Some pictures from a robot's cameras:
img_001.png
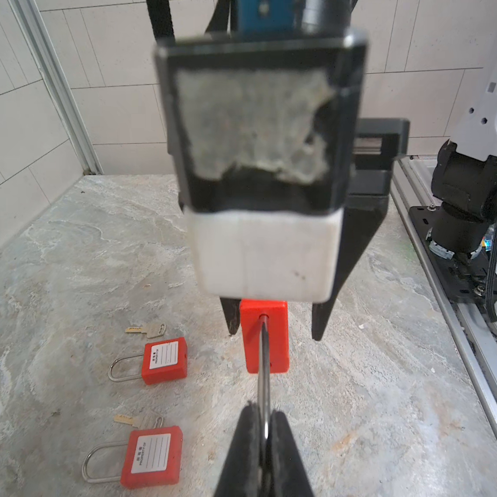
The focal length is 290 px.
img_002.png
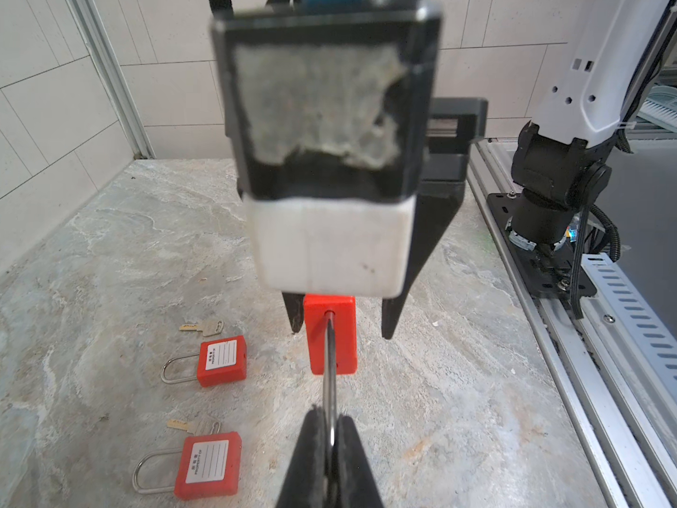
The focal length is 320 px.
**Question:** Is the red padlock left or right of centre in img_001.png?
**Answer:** left

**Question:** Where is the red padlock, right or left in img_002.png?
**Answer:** left

